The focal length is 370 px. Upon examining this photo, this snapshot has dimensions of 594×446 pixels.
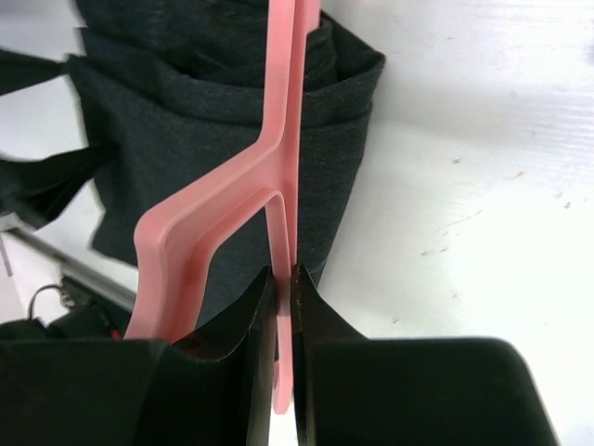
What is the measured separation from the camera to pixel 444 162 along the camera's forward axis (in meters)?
0.210

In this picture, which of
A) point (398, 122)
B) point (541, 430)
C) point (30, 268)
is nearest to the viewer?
point (541, 430)

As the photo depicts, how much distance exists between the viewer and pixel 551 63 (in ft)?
0.556

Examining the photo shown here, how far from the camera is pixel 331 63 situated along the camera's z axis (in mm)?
193

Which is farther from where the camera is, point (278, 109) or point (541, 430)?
point (278, 109)

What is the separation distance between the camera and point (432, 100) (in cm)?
20.2

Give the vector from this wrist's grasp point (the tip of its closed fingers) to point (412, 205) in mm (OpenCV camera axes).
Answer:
(76, -32, 81)

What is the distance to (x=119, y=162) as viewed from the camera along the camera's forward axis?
295 millimetres

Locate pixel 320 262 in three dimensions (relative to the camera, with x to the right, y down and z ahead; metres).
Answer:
(0.014, 0.024, 0.240)

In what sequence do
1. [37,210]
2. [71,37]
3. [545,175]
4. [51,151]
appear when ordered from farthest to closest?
[51,151] → [71,37] → [37,210] → [545,175]

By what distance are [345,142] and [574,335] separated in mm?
170

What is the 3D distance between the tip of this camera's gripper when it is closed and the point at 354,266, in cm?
12.9

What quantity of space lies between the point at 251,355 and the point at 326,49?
17.0 centimetres

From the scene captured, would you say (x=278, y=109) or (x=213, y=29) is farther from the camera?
(x=213, y=29)

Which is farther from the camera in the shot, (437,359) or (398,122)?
(398,122)

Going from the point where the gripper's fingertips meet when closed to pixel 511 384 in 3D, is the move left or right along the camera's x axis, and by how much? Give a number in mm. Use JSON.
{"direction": "right", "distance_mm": 24}

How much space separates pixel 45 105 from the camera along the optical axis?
0.413 metres

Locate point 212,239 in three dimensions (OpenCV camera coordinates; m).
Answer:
(-0.023, 0.004, 0.099)

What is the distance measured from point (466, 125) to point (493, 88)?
0.022m

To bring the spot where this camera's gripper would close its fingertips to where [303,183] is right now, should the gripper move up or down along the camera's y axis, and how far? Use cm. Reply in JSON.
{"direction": "up", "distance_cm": 4.3}

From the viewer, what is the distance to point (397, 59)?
8.02 inches

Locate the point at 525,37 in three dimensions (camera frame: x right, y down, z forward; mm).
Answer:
(107, -88, 171)

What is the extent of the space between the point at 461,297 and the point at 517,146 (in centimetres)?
9.9

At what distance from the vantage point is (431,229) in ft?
0.752

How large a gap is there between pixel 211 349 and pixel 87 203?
44.4 centimetres

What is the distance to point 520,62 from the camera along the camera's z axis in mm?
175

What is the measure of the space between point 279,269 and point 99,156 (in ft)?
0.723
